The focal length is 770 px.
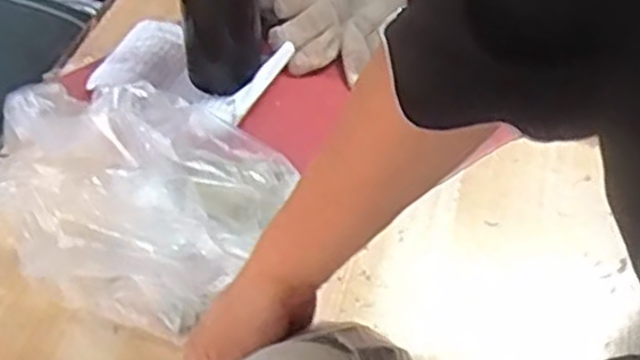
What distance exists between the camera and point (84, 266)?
0.560 meters

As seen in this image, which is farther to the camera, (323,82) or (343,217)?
(323,82)

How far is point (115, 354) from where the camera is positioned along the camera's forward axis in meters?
0.585

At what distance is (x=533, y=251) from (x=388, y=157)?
256 millimetres

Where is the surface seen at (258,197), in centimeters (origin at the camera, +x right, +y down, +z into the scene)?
(-4.7, 1.2, 59.7)

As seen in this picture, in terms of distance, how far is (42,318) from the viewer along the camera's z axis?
23.81 inches

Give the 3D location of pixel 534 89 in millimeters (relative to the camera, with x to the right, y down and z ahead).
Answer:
(117, -50, 414)

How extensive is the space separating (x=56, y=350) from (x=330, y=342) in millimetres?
235

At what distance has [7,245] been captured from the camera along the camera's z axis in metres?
0.649

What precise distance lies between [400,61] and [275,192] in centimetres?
21.6

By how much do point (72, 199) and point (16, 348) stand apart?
0.466 ft

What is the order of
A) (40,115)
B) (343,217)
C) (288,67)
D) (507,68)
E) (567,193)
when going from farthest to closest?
(288,67) > (567,193) > (40,115) > (343,217) > (507,68)

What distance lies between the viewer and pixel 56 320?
0.602m

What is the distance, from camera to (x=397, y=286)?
2.192 ft

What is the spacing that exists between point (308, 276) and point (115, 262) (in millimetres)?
152

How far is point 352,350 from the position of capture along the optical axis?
465 millimetres

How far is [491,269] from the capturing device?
0.673 metres

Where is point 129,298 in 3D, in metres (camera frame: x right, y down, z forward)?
(-0.145, 0.089, 0.598)

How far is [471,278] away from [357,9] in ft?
1.015

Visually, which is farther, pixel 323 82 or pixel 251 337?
pixel 323 82

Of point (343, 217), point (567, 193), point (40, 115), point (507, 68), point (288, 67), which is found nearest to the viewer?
point (507, 68)

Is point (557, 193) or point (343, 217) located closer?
point (343, 217)

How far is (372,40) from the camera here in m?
0.796
